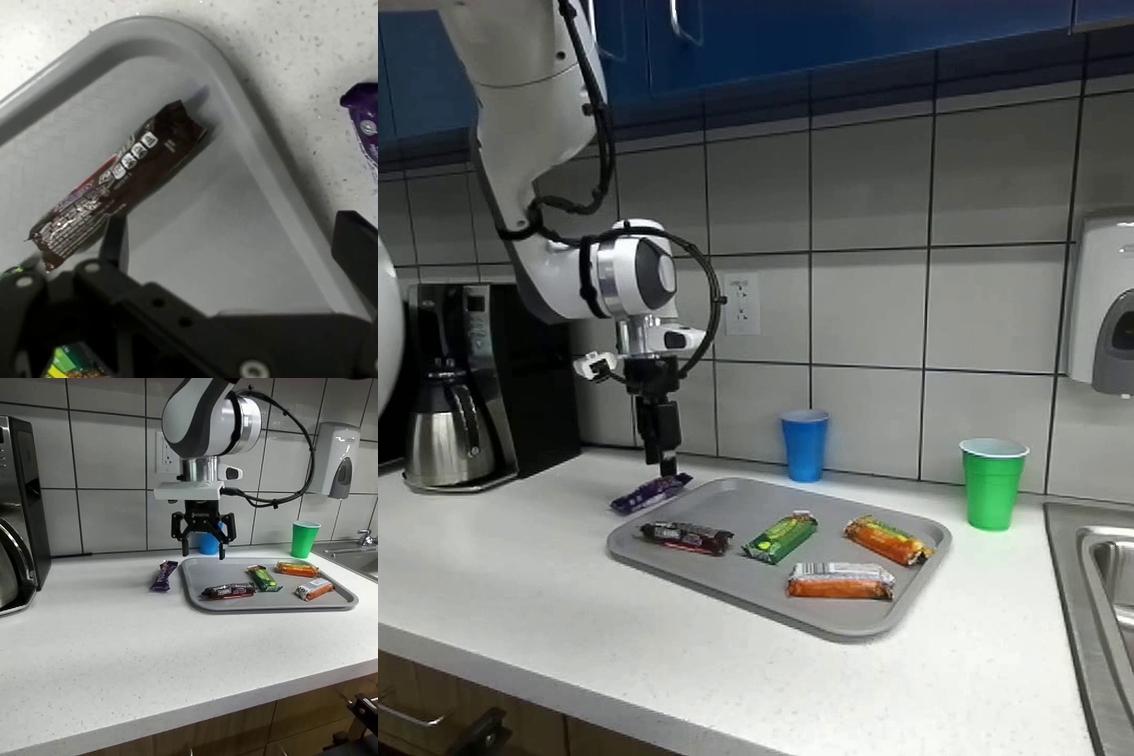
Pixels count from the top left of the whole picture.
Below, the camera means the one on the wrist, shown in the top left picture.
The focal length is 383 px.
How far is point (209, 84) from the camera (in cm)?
22.3
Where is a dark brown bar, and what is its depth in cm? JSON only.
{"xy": [129, 178], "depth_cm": 22.0}
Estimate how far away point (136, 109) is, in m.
0.238
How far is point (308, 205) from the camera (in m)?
0.233
